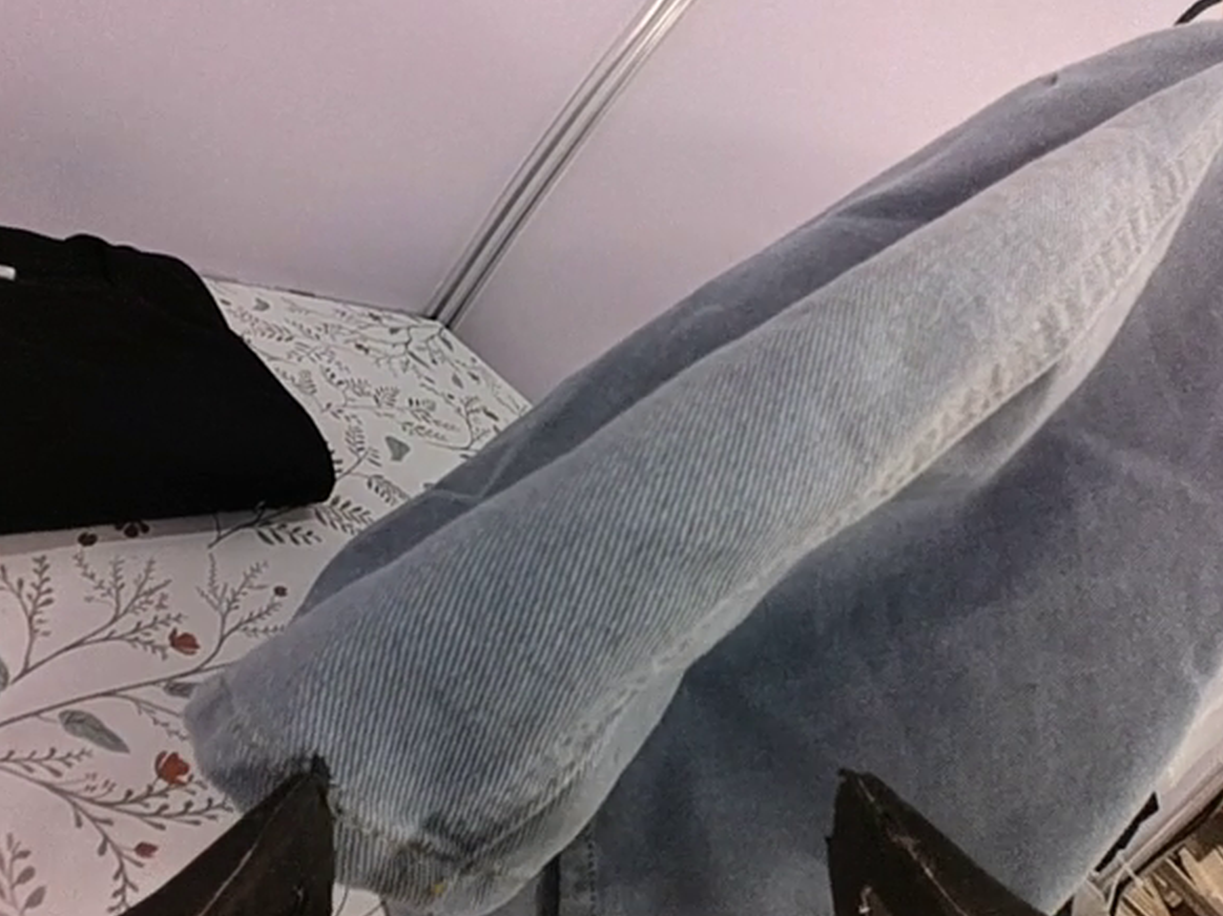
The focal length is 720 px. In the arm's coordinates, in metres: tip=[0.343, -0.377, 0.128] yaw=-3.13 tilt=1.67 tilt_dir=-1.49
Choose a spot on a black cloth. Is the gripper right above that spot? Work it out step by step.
Black cloth: pixel (89, 391)
Where the gripper would land: (567, 829)
Offset right in the picture ≈ -0.185 m
Offset up in the picture ≈ 0.180 m
Picture right, in the arm's axes = (cos(yaw), sin(yaw)) = (cos(-3.13), sin(-3.13)) = (-1.000, -0.012)
Picture up, in the arm's axes = (-sin(yaw), cos(yaw)) = (0.012, -1.000)
Move = offset right * picture right + offset up * picture up = -0.185 * (-1.000, -0.012) + 0.180 * (0.012, -1.000) = (0.187, -0.178) m
New position = tip + move = (0.343, -0.377) + (0.187, -0.178) = (0.530, -0.555) m
Length of the move = sqrt(0.187^2 + (-0.178)^2) = 0.258 m
Lined up (within 0.02 m)? 0.258 >= 0.02, so no
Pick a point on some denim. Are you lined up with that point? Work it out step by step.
Denim: pixel (574, 648)
Where the gripper would land: (567, 829)
Offset right in the picture ≈ -0.017 m
Offset up in the picture ≈ 0.004 m
Picture right, in the arm's axes = (cos(yaw), sin(yaw)) = (cos(-3.13), sin(-3.13)) = (-1.000, -0.012)
Picture up, in the arm's axes = (-sin(yaw), cos(yaw)) = (0.012, -1.000)
Move = offset right * picture right + offset up * picture up = -0.017 * (-1.000, -0.012) + 0.004 * (0.012, -1.000) = (0.017, -0.004) m
New position = tip + move = (0.343, -0.377) + (0.017, -0.004) = (0.360, -0.381) m
Length of the move = sqrt(0.017^2 + (-0.004)^2) = 0.017 m
Lined up (within 0.02 m)? 0.017 < 0.02, so yes
